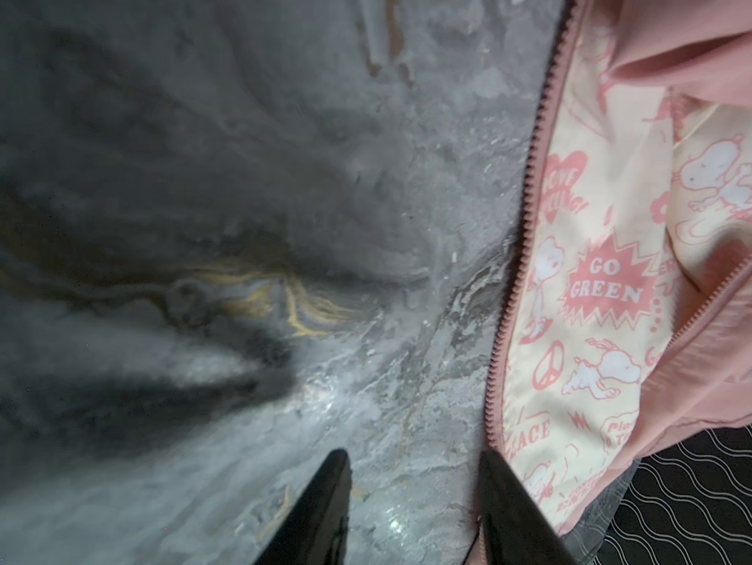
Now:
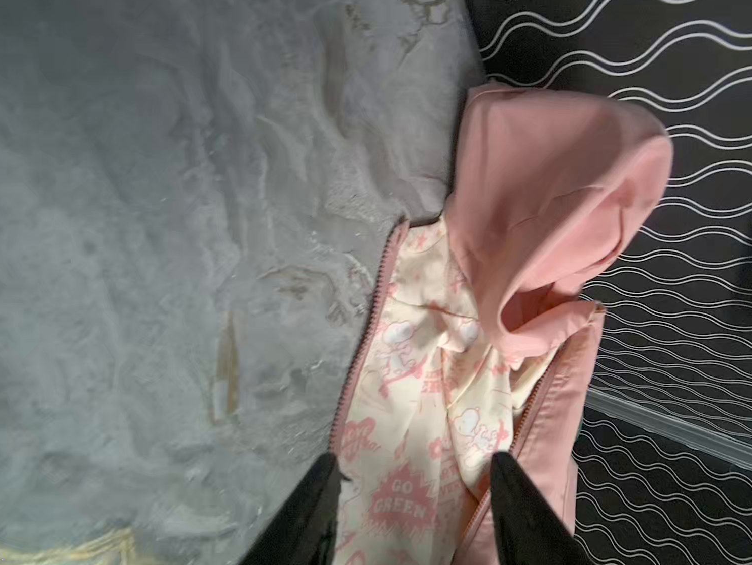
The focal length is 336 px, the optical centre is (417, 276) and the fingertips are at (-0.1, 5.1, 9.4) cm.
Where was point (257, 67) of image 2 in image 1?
out of view
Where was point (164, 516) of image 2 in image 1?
[331, 238]
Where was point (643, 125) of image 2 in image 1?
out of view
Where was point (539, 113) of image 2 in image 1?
out of view
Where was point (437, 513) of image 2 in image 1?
[655, 295]
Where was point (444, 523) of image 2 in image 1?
[654, 311]
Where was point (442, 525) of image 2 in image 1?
[654, 312]
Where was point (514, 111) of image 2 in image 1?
out of view
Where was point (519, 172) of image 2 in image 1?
out of view
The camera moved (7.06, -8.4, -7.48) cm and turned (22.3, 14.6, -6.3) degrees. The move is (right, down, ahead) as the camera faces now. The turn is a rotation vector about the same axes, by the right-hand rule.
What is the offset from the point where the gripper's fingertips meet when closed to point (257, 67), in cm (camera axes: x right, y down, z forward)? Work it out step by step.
In image 1: out of view, so can't triangulate
Depth ≈ 16.1 cm
Right of the camera ≈ -7.7 cm
Down from the camera ≈ -9.4 cm
From the fingertips = (right, down, depth) - fingertips = (-7.7, -9.4, 16.1) - (-0.1, 5.1, 9.4) = (-7.6, -14.5, 6.7) cm
Would the fingertips close on that exact spot? no
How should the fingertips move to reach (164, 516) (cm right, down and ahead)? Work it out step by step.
In image 1: (331, 238)
Lens distortion: small, but non-square pixels can throw off triangulation
Depth ≈ 15.5 cm
Right of the camera ≈ -11.7 cm
Down from the camera ≈ 10.4 cm
From the fingertips = (right, down, depth) - fingertips = (-11.7, 10.4, 15.5) - (-0.1, 5.1, 9.4) = (-11.6, 5.3, 6.1) cm
Would the fingertips close on that exact spot? no
